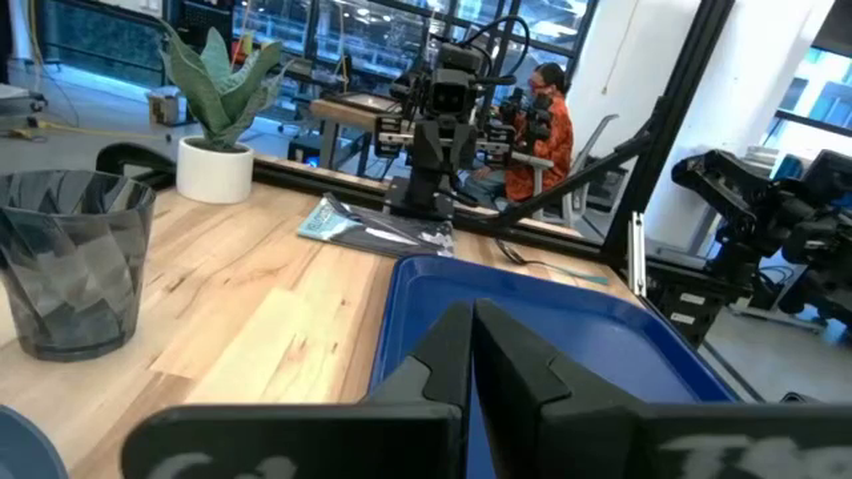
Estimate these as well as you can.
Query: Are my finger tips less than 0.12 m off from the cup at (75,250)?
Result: nope
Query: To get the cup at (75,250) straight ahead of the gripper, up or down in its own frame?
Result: down
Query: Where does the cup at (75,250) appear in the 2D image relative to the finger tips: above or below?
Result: above
